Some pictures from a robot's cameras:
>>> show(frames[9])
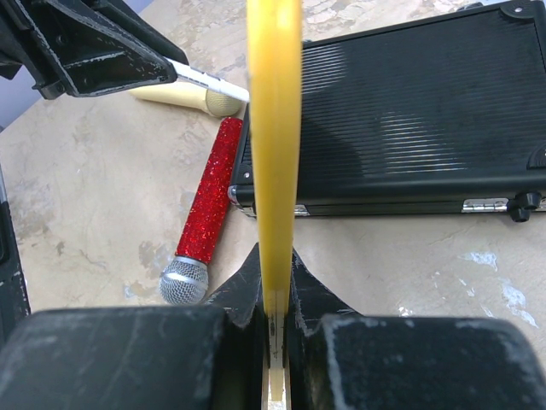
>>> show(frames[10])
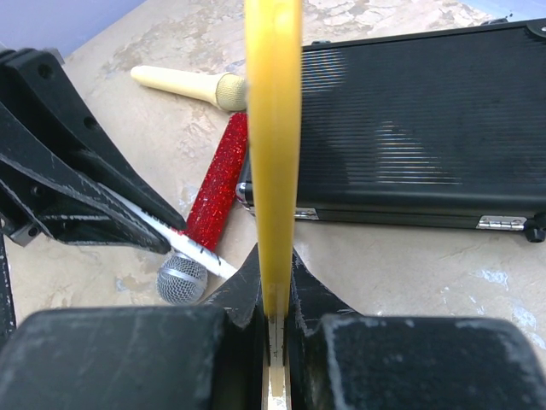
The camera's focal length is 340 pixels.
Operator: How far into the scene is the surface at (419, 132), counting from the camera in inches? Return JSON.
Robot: {"estimate_in": 11.6}
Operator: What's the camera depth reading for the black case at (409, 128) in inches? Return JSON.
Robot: {"estimate_in": 11.8}
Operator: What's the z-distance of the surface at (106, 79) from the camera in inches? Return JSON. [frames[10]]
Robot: {"estimate_in": 23.4}
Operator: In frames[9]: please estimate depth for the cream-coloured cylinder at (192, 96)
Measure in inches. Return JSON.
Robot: {"estimate_in": 18.0}
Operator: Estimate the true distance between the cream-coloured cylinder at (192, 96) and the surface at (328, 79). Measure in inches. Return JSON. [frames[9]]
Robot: {"estimate_in": 7.9}
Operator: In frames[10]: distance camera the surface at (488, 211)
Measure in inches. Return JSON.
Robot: {"estimate_in": 10.3}
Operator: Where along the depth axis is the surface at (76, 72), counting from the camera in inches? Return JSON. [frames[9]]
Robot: {"estimate_in": 9.4}
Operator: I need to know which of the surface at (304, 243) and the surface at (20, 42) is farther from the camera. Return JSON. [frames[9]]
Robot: {"estimate": "surface at (304, 243)"}
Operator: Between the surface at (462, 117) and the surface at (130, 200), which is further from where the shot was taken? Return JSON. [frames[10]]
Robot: {"estimate": "surface at (462, 117)"}
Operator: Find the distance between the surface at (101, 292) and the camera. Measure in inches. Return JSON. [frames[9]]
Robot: {"estimate_in": 16.7}
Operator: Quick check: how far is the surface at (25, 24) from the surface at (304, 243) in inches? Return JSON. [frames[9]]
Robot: {"estimate_in": 11.0}
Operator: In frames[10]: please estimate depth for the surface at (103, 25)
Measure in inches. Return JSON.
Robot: {"estimate_in": 27.1}
